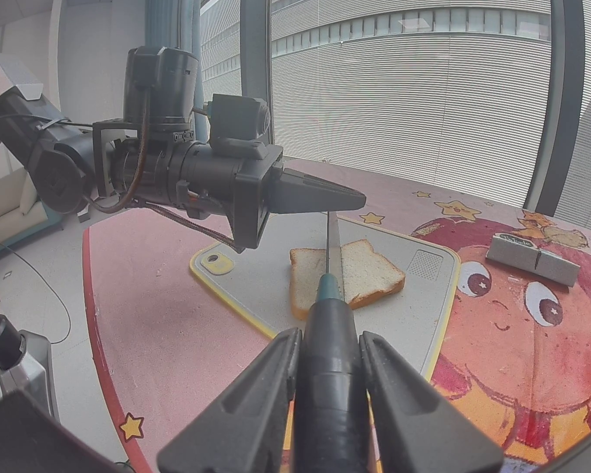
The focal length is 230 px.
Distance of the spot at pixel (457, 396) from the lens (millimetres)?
That's 105 millimetres.
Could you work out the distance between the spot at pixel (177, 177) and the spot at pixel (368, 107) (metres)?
They're about 0.822 metres apart.
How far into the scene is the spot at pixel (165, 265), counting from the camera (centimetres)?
Roughly 25.1 centimetres.
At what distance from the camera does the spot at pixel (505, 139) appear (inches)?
Roughly 18.4 inches from the viewpoint.
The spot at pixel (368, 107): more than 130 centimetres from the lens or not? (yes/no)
no
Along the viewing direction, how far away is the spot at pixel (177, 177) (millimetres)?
Around 155 millimetres.
